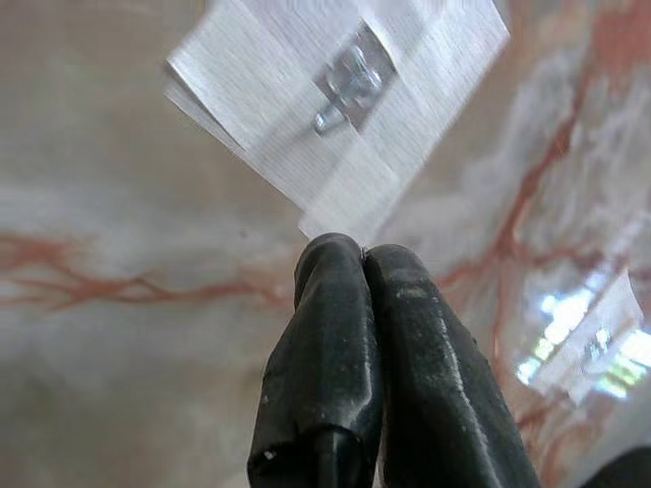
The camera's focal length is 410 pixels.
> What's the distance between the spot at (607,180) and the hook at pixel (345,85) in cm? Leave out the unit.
17.2
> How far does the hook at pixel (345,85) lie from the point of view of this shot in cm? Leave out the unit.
12.9
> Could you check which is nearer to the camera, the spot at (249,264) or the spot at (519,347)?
spot at (249,264)
